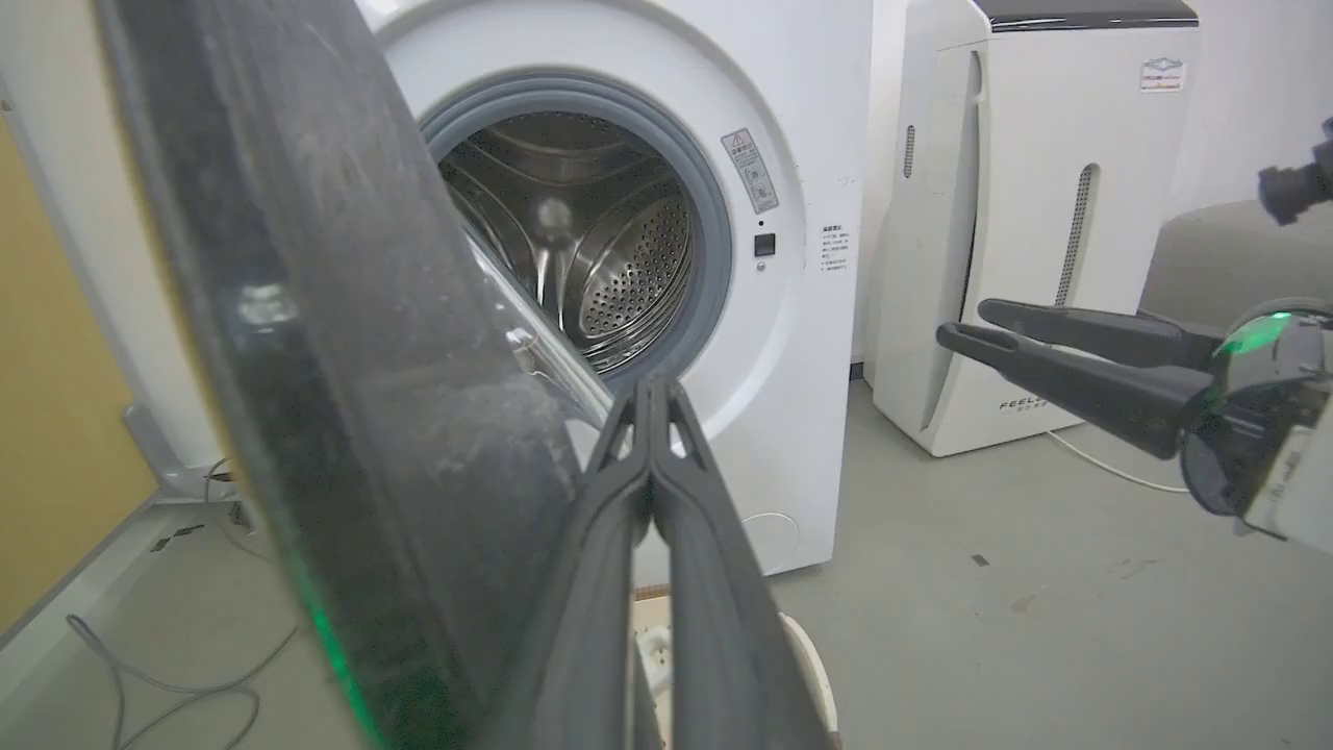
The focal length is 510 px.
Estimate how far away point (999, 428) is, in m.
0.90
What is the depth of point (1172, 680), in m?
0.53
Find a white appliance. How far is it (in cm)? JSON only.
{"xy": [1042, 208], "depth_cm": 71.2}
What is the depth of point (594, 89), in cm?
42.7
